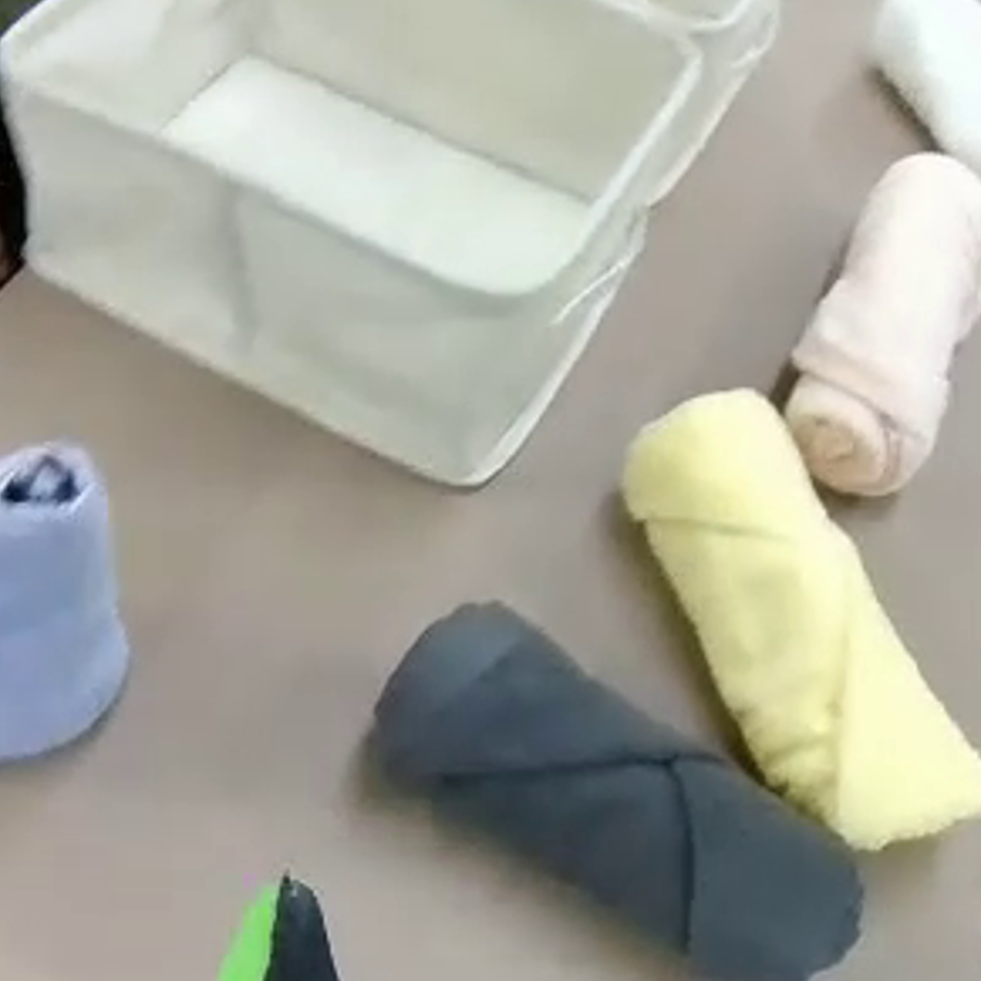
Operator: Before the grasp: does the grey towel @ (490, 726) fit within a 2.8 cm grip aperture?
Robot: no
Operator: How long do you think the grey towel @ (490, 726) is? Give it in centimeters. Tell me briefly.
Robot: Based on the photo, the length of the grey towel @ (490, 726) is estimated at 20.8 cm.
